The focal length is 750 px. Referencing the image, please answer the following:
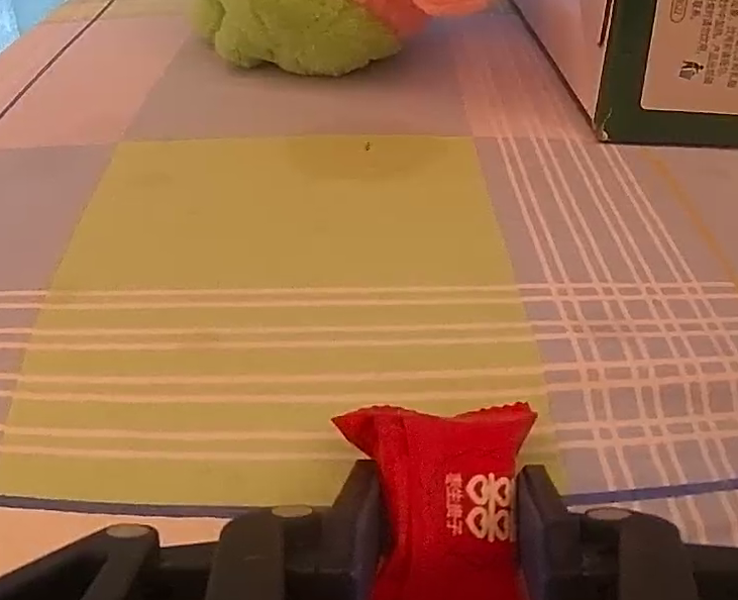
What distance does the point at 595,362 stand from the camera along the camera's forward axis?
0.670ft

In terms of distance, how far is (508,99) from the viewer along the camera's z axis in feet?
1.080

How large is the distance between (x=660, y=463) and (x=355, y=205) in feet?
0.451

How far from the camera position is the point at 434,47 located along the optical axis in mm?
376

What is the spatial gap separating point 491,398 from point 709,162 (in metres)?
0.169

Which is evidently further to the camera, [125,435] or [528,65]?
[528,65]

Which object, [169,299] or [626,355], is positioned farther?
[169,299]

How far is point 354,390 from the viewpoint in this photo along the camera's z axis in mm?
198

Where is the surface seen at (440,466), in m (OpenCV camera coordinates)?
(0.014, 0.032, 0.144)

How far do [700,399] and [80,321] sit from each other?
0.596 ft

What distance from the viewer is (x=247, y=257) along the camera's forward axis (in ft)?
0.791

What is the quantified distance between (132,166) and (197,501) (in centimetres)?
16.0

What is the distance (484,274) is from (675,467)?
0.087m

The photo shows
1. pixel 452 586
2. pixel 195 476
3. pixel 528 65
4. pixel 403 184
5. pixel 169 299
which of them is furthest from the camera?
pixel 528 65

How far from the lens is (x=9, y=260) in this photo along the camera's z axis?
0.794 ft

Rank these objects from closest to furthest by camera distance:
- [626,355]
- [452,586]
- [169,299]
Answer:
[452,586]
[626,355]
[169,299]

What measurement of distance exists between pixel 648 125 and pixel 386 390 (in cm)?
17.7

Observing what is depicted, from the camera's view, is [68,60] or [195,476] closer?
[195,476]

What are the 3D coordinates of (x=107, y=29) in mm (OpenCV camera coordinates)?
(-159, -159, 413)

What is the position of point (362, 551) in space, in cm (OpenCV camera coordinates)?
(-0.1, 3.8, 10.9)

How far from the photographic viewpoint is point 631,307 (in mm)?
221

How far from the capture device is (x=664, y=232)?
0.252 metres

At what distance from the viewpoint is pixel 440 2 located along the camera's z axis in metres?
0.278
